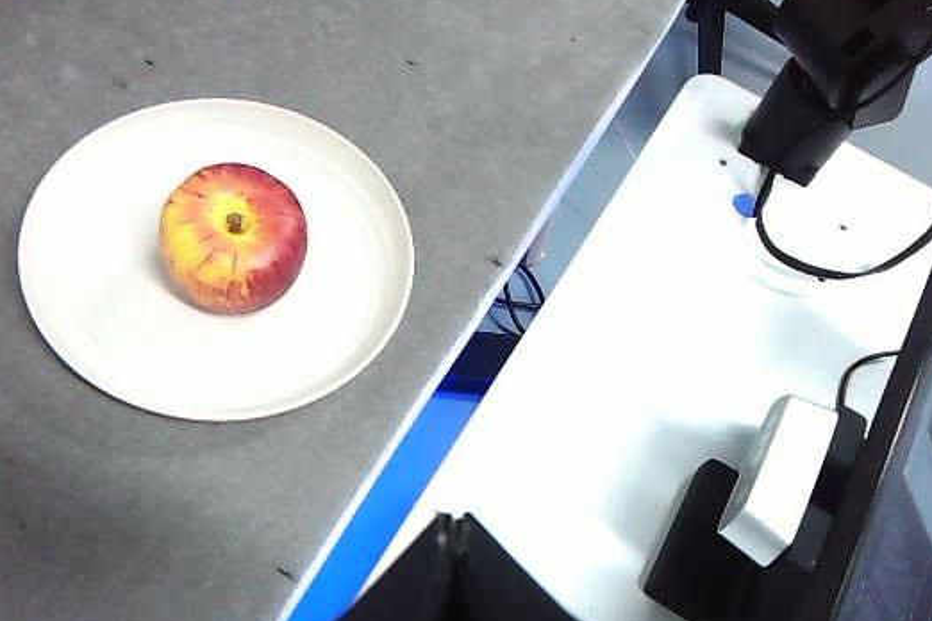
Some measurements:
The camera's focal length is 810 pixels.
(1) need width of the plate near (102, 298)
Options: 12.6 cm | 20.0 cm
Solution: 20.0 cm
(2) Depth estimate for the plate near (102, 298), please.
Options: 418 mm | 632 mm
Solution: 418 mm
